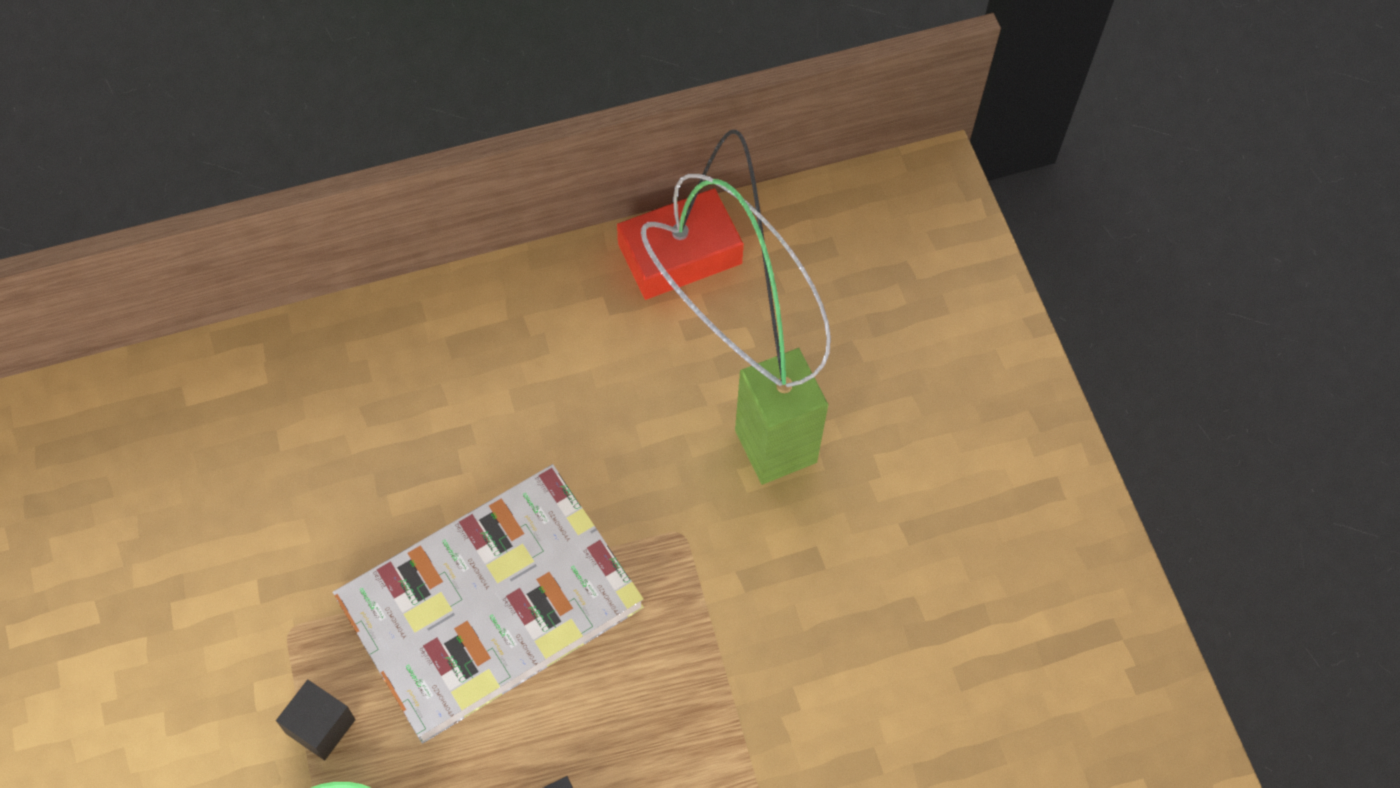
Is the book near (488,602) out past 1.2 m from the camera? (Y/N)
Y
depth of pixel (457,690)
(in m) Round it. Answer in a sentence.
The camera is 1.6 m from pixel (457,690).
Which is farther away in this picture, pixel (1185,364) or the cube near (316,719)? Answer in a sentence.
My answer is pixel (1185,364).
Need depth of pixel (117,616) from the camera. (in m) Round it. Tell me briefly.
Estimated at 1.7 m.
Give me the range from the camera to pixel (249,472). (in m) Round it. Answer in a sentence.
I'd say 1.7 m.
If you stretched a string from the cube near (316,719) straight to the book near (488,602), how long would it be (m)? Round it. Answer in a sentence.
My estimate is 0.2 m.
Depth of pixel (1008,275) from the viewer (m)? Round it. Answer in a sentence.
That's 1.8 m.
